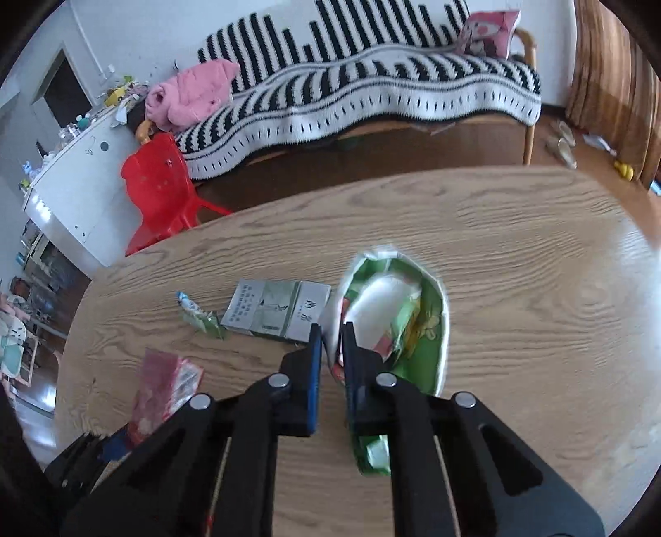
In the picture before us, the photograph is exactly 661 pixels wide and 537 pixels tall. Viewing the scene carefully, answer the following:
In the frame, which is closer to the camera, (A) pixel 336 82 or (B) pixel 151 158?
(A) pixel 336 82

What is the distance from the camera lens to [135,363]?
0.250 m

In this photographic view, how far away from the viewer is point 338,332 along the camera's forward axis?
0.117m

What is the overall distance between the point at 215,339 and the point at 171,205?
86.6 cm

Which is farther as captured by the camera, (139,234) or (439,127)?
(139,234)

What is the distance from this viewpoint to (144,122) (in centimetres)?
77.1

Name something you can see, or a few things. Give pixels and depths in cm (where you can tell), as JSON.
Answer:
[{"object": "crumpled green wrapper", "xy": [198, 318], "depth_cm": 23.3}, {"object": "grey cigarette pack", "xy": [277, 310], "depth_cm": 22.4}, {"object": "white cabinet", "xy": [79, 194]}]

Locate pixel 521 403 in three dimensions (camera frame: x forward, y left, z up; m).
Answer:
(0.129, -0.142, -0.099)

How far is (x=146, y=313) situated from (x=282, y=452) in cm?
28.3

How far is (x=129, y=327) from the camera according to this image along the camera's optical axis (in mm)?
293

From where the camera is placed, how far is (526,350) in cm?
15.0

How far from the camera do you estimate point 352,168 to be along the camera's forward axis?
1.125m

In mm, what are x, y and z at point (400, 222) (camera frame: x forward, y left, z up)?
(261, -74, 52)

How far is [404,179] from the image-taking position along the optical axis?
0.298 meters

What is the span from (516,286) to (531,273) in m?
0.026

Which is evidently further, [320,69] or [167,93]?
[320,69]

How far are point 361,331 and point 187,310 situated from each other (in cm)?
20.9

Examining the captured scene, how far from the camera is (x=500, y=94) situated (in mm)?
540
